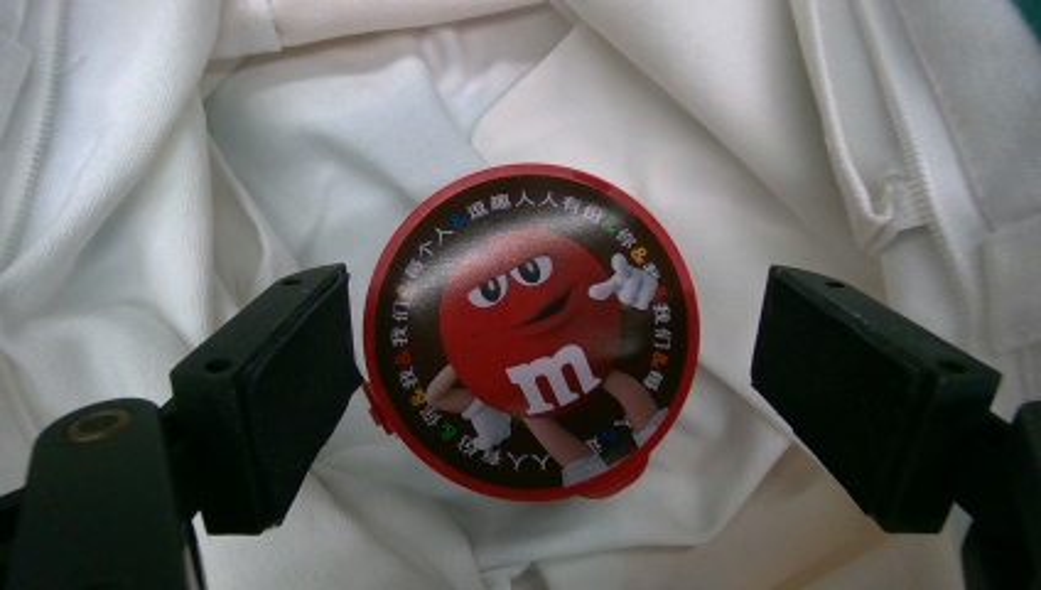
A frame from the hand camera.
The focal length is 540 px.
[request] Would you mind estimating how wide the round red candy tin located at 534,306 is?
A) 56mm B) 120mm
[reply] A
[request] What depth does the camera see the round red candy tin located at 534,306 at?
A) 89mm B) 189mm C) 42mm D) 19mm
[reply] A
